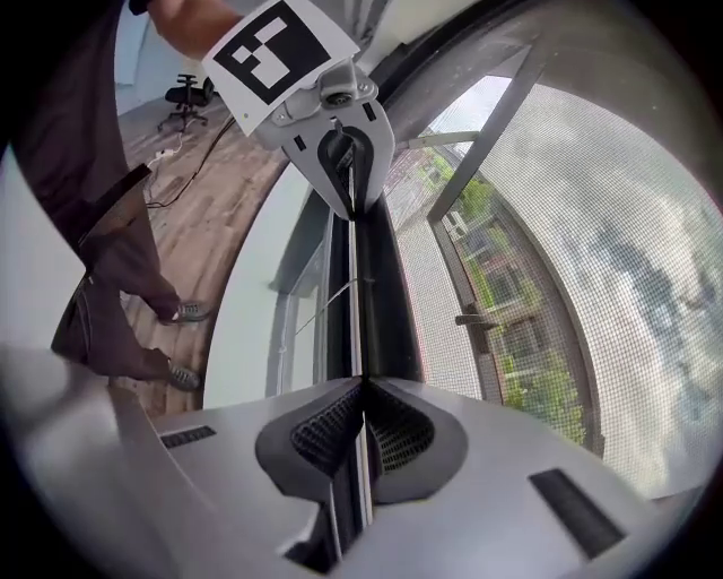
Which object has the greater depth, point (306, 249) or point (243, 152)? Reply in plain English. Point (243, 152).
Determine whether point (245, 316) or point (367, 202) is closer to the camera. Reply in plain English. Point (367, 202), I think.
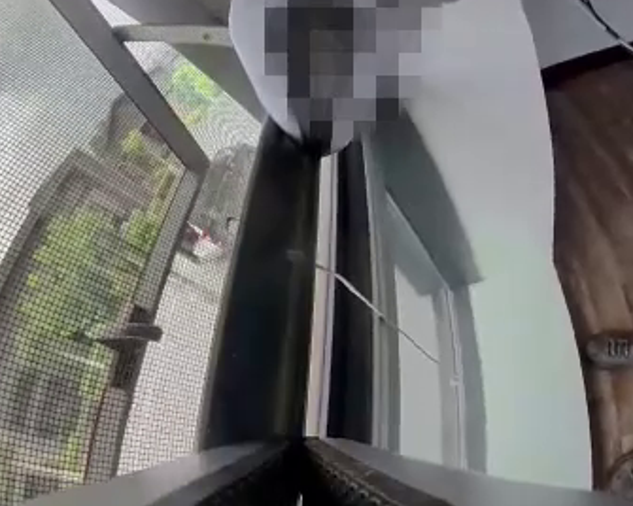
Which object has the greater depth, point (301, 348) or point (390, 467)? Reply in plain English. Point (301, 348).
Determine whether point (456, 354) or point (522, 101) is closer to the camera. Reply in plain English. Point (522, 101), I think.
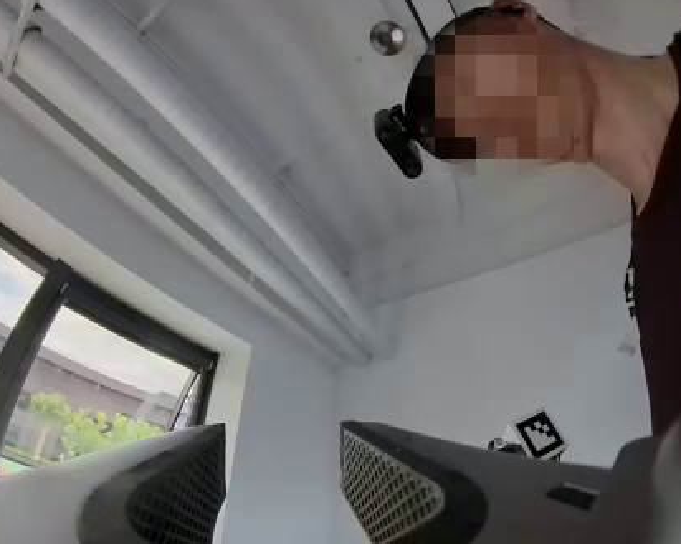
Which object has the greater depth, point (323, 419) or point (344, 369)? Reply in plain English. Point (344, 369).
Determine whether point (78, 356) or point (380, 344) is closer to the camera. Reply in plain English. Point (78, 356), I think.
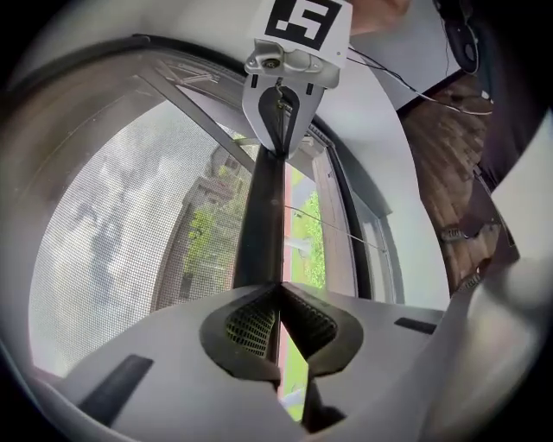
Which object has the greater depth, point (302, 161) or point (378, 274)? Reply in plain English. Point (378, 274).
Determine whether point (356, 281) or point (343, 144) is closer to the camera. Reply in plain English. Point (356, 281), I think.
